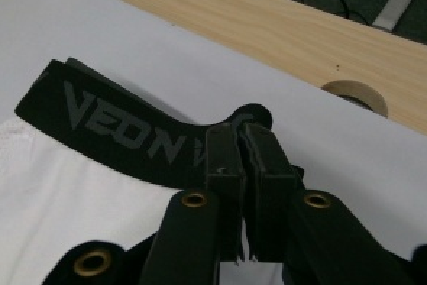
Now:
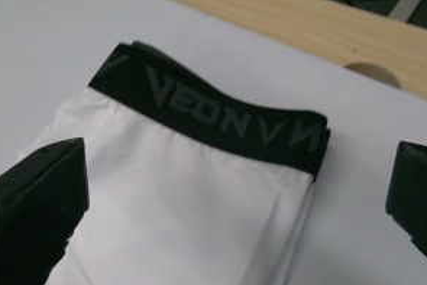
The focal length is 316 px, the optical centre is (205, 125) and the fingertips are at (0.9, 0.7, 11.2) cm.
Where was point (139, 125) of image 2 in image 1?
[51, 152]
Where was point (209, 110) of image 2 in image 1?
[135, 132]
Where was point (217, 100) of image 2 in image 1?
[147, 119]
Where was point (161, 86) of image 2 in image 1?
[78, 103]
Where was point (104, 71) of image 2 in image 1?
[28, 93]
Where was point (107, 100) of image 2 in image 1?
[23, 125]
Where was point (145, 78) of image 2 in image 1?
[61, 96]
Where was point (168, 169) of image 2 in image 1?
[77, 205]
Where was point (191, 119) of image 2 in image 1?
[112, 143]
